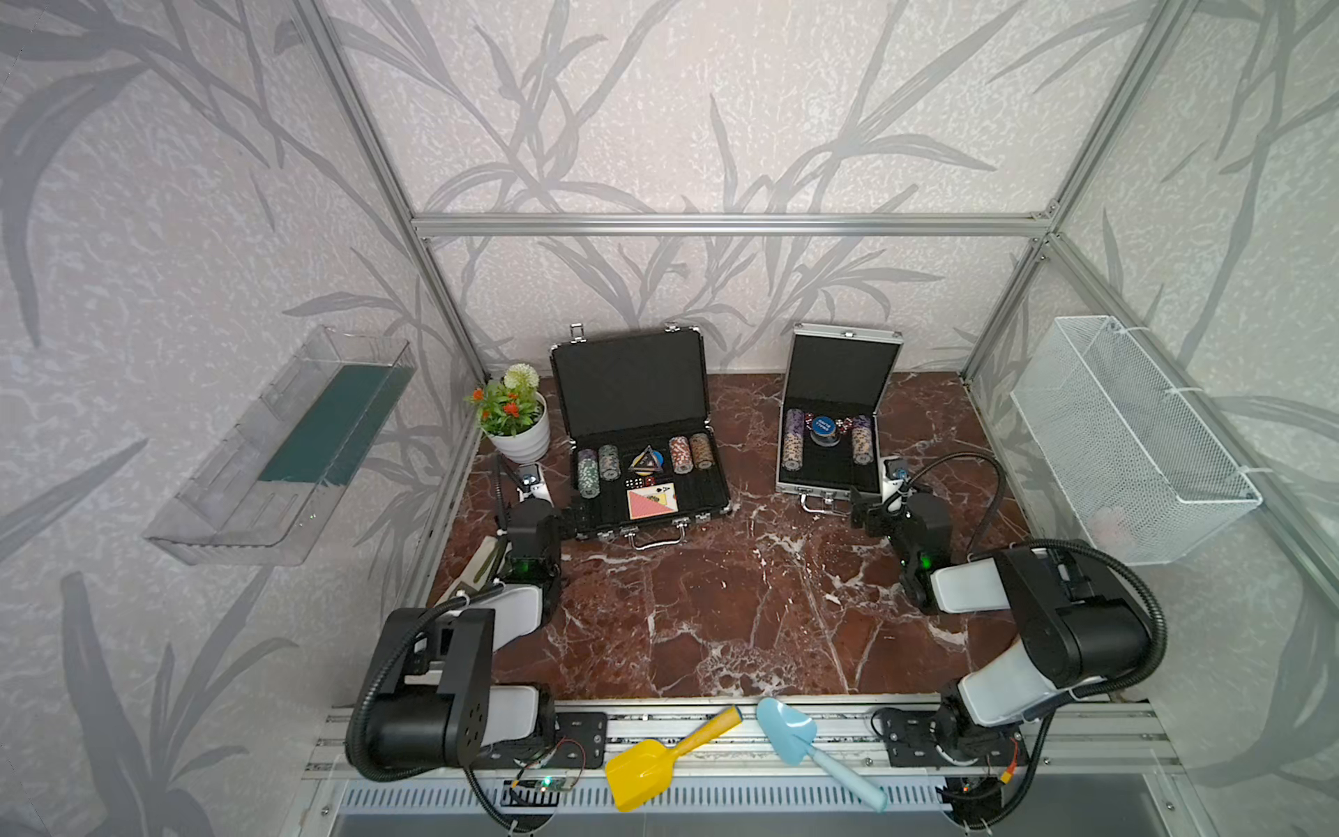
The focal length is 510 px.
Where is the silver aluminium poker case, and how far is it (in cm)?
(837, 380), 102.3 cm
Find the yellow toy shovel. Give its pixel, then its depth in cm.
(640, 772), 72.0 cm
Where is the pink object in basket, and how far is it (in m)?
(1104, 522), 0.753 m
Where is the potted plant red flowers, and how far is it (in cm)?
(515, 416), 96.5 cm
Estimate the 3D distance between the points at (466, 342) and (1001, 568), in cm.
109.8
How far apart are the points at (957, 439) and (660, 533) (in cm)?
67.1
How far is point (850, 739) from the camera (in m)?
0.76
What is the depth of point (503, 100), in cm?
81.7
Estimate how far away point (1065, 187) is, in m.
0.91
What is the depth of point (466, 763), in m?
0.43
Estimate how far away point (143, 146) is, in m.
0.52
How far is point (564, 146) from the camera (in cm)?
87.1
